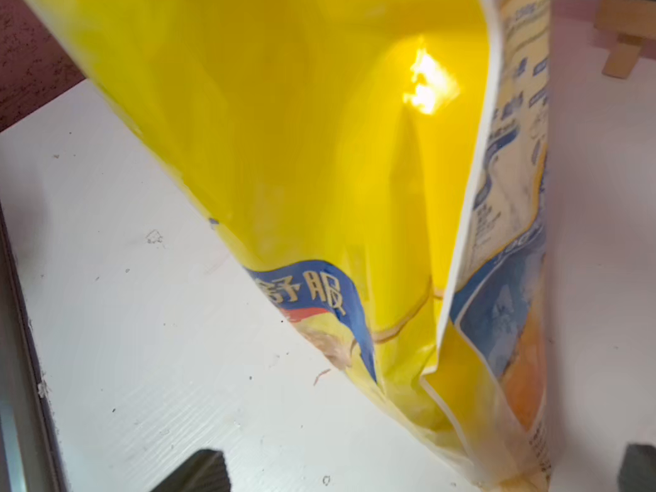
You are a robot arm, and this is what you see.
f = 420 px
camera-to-spot at x=40, y=358 distance ... 362mm
the spot at x=46, y=72 observed depth ... 622mm
distance camera to the spot at x=122, y=375 ... 324mm
depth reading for the spot at x=191, y=365 ... 305mm
